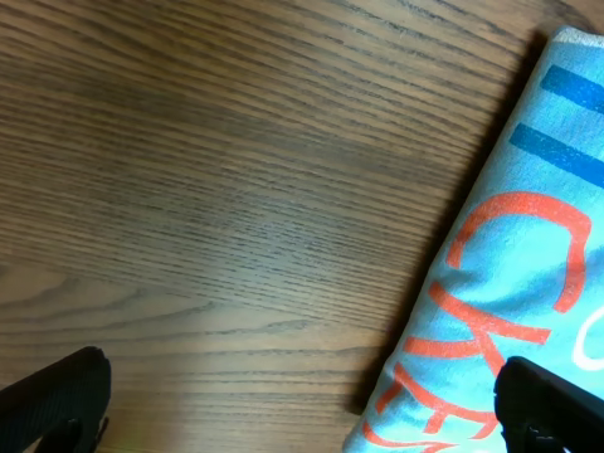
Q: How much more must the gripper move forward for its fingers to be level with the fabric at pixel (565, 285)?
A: Still 7.3 cm.
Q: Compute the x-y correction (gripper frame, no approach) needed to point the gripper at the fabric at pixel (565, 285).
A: It's 11.1 cm to the right and 2.5 cm down.
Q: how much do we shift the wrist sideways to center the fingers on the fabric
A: Something like 11.1 cm to the right.
